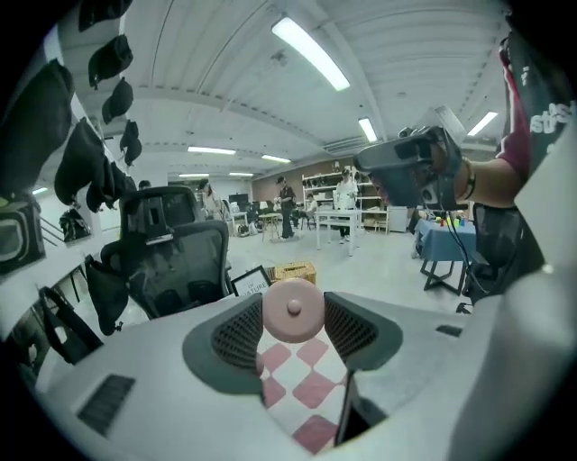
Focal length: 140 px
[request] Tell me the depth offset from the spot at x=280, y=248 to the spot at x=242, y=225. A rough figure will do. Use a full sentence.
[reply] With the spot at x=280, y=248 set to zero depth, the spot at x=242, y=225 sits at 1.4 m.
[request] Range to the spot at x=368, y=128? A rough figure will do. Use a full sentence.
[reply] The photo places the spot at x=368, y=128 at a depth of 2.3 m.
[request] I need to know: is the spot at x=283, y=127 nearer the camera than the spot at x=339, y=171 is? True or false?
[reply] true
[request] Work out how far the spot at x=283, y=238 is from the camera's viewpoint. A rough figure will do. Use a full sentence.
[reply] Relative to the camera, the spot at x=283, y=238 sits at a depth of 3.8 m.
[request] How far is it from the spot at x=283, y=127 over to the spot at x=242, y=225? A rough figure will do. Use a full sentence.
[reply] In the real scene, the spot at x=283, y=127 and the spot at x=242, y=225 are separated by 3.1 m, point to point.
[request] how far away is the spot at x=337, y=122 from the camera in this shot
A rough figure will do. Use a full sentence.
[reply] From the lens, the spot at x=337, y=122 is about 2.7 m away.
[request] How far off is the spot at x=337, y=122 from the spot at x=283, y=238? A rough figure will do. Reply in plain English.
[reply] Straight-line distance, the spot at x=283, y=238 to the spot at x=337, y=122: 3.3 m.
